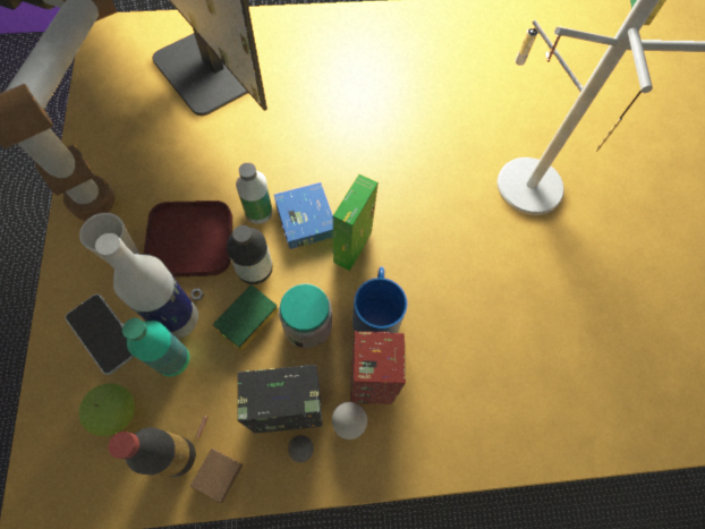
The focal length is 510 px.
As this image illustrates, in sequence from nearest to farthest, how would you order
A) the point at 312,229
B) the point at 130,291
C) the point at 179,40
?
the point at 130,291 < the point at 312,229 < the point at 179,40

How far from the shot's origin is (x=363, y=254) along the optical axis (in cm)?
97.3

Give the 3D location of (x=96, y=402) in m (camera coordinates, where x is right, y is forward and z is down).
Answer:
(-0.388, 0.778, 0.210)

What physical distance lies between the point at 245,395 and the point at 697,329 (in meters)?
0.811

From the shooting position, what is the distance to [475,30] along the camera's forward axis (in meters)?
1.221

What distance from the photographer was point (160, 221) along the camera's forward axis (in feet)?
3.234

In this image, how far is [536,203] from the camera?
1.014 meters

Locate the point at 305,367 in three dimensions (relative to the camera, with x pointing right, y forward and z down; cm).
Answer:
(-6.6, 72.1, 14.5)

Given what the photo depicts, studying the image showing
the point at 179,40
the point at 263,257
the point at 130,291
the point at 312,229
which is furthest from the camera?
the point at 179,40

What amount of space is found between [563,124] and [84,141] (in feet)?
3.061

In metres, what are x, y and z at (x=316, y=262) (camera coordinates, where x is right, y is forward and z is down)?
(-0.067, 0.964, -0.004)

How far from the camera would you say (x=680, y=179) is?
106.3 centimetres

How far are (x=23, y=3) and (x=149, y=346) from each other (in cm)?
209.8

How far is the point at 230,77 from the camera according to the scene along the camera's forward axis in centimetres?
112.7

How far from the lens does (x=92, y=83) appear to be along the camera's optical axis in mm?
1122

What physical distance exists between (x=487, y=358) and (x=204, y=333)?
19.69 inches

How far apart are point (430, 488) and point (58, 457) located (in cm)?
59.2

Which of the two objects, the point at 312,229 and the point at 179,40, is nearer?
the point at 312,229

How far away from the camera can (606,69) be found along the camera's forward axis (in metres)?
0.736

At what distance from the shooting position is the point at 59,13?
2.707 feet

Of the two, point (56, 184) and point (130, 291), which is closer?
point (130, 291)

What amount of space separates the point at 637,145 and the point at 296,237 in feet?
2.491

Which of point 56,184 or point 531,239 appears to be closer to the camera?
point 56,184
